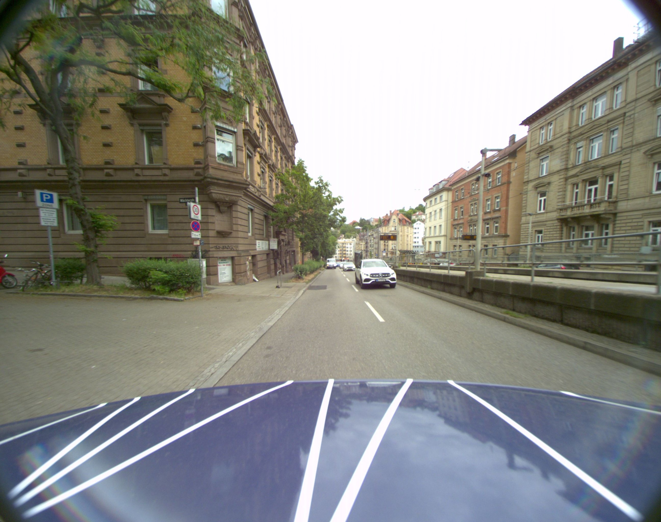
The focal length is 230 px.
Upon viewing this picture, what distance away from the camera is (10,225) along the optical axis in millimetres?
12153

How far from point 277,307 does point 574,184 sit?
3063 cm

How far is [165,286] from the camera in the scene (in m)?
8.28

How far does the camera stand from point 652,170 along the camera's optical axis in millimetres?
16933

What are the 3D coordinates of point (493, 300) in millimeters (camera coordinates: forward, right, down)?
(6490, 4520, 1026)

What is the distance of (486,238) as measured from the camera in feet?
115

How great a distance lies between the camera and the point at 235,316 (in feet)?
22.7

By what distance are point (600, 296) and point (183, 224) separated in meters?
15.1

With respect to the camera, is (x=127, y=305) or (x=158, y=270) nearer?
(x=127, y=305)

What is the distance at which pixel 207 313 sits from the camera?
7.12 metres

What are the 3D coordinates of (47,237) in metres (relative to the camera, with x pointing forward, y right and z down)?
(12.20, -14.96, -1.35)

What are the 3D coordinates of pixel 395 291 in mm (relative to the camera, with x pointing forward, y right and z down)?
(11955, 3307, 1445)

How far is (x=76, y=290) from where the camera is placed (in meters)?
8.49

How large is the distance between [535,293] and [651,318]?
70.9 inches

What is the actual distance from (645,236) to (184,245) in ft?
103

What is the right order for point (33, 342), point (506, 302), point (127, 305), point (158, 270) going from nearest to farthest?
point (33, 342), point (506, 302), point (127, 305), point (158, 270)

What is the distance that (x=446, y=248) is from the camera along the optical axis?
160 ft

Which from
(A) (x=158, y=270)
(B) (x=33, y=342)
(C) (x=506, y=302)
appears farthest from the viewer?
(A) (x=158, y=270)

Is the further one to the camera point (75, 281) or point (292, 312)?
point (75, 281)

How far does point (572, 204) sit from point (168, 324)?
109 ft

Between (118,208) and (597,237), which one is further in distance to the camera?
(597,237)

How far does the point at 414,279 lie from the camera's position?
12.9 metres

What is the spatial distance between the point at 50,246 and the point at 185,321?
41.5 ft
